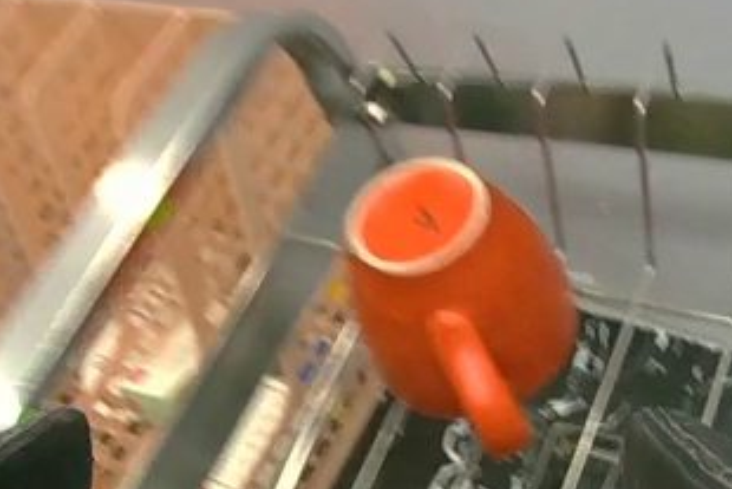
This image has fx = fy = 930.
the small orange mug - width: 7.5 cm
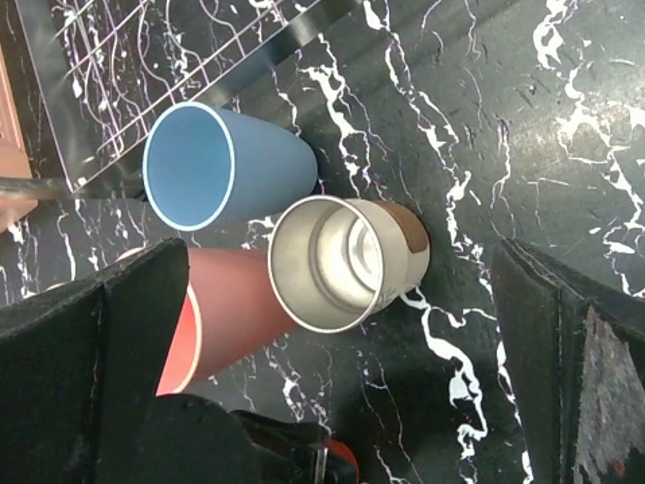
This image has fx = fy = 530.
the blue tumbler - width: 6.9 cm
